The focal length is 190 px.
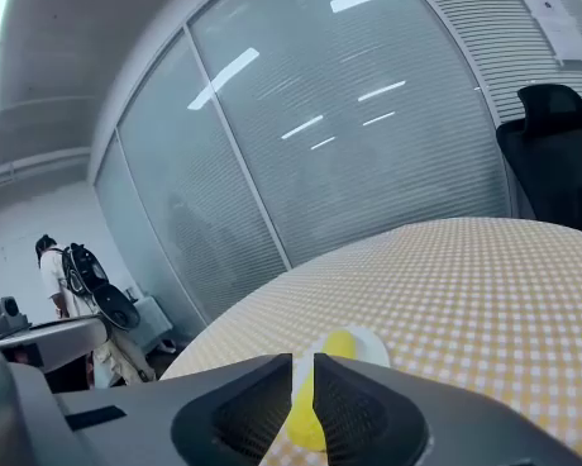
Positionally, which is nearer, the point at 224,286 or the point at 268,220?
the point at 268,220

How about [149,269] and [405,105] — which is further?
[149,269]

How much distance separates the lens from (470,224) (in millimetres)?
419

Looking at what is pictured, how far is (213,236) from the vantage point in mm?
1143

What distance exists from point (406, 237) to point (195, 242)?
3.997ft

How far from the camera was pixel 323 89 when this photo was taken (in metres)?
0.705

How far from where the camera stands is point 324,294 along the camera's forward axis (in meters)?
0.431

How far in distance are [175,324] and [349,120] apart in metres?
2.365

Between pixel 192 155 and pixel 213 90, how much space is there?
37.0 cm

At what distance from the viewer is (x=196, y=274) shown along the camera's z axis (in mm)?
1331

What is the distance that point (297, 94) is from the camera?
0.748 meters

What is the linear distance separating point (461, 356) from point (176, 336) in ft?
8.514

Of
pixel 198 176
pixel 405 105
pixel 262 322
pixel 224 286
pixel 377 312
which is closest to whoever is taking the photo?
pixel 377 312

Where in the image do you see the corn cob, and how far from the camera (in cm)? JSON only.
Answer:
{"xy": [338, 345], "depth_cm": 21.5}

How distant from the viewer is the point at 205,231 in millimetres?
1157

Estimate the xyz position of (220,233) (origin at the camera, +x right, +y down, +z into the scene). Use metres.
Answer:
(-0.417, -0.002, 1.113)

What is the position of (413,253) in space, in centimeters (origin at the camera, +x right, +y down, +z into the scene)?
(30.5, 4.5, 42.7)

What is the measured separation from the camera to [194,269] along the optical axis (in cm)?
132.4
